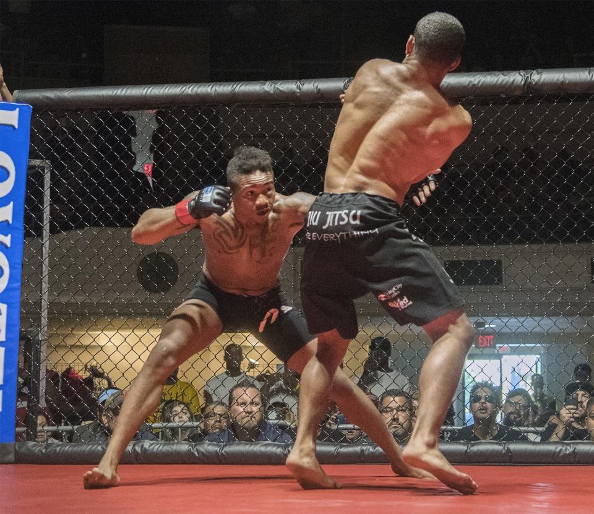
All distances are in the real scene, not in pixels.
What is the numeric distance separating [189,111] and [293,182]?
114cm

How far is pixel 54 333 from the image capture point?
8.20 meters

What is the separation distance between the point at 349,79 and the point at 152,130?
1.33m

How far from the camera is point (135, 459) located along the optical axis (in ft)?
9.44

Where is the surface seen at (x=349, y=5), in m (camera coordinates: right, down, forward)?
(0.66, -3.18, 9.60)

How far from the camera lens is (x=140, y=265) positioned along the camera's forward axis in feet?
25.1

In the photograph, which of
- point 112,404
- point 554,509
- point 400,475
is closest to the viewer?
point 554,509

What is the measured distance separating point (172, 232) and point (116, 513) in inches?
35.1

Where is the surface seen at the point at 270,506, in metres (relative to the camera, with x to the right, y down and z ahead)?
(-0.06, 0.52, 1.59)

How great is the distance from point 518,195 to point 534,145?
658 millimetres

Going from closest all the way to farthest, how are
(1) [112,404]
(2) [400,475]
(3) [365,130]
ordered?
(3) [365,130]
(2) [400,475]
(1) [112,404]

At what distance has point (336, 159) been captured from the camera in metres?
1.92

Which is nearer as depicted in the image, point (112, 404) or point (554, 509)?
point (554, 509)

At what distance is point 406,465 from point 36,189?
331 cm

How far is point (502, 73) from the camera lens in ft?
9.32

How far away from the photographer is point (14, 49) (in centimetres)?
874

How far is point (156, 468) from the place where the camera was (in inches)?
107

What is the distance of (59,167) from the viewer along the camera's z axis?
6617 millimetres

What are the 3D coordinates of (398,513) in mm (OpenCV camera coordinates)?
(196, 496, 1468)

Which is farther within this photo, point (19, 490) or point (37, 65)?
point (37, 65)

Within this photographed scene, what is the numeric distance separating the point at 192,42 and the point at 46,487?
796 cm

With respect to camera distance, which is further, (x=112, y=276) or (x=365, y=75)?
(x=112, y=276)

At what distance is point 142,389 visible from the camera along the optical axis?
6.82 ft
